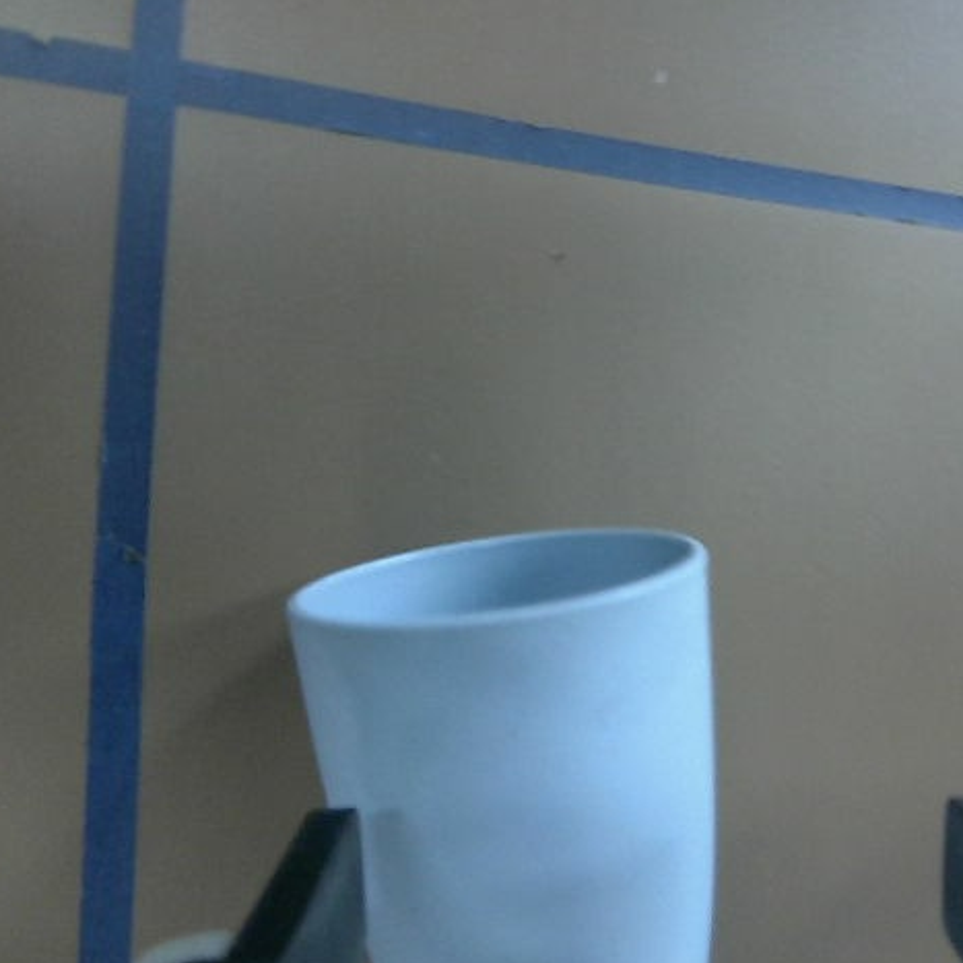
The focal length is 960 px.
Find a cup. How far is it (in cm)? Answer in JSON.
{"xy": [510, 693], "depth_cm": 15.0}
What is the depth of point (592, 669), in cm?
15.3
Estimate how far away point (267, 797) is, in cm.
20.5
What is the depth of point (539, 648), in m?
0.150
